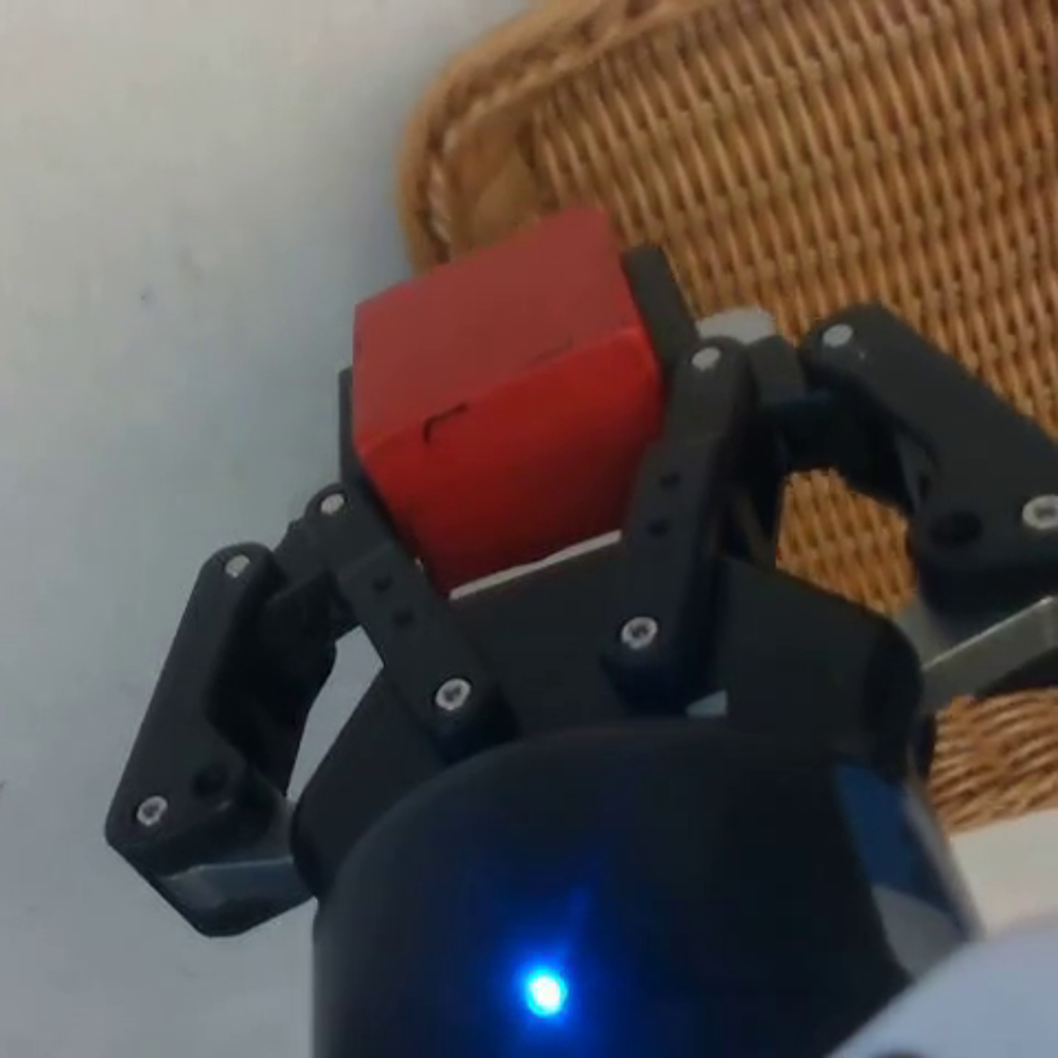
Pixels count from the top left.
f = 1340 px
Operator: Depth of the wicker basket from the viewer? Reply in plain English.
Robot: The wicker basket sits 0.349 metres from the camera.
